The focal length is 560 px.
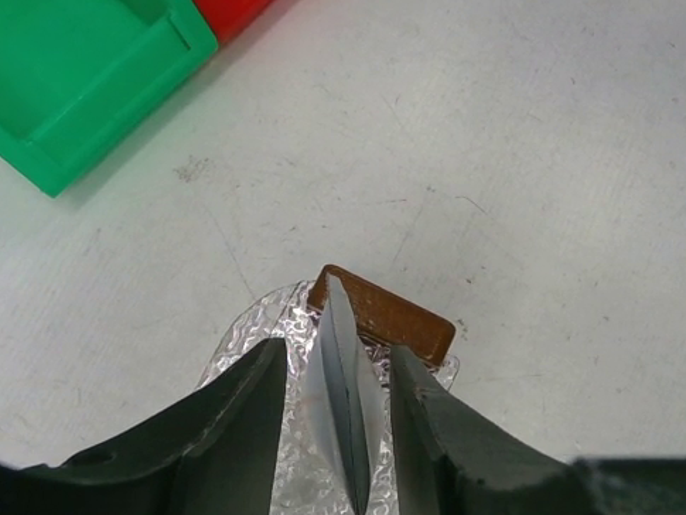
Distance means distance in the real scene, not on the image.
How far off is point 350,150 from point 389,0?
10.3cm

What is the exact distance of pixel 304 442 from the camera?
0.276m

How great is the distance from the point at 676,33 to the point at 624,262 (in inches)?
6.23

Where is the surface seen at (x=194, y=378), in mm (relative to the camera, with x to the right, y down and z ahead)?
(-77, 63, 288)

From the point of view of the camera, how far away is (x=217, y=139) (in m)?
0.322

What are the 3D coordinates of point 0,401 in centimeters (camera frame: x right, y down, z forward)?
(-17.5, 7.3, 28.1)

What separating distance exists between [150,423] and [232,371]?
29mm

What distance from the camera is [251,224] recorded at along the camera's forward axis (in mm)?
310

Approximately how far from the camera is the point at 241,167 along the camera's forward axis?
318mm

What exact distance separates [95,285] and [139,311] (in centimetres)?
2.8

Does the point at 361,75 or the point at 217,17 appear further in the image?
the point at 361,75

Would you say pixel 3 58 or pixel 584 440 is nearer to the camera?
pixel 584 440

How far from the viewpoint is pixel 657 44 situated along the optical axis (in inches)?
13.82

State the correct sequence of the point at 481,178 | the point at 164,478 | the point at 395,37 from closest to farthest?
the point at 164,478, the point at 481,178, the point at 395,37

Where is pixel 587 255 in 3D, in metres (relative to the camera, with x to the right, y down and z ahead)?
(0.140, -0.001, 0.314)

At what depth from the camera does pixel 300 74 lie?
0.335 m

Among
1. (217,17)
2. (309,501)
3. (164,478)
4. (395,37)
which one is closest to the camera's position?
(164,478)

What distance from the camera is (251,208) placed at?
31.2cm

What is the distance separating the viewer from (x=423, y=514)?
2.94 inches

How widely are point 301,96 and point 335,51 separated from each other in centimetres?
3.6

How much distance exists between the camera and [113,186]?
0.312 m

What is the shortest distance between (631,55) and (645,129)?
50 mm
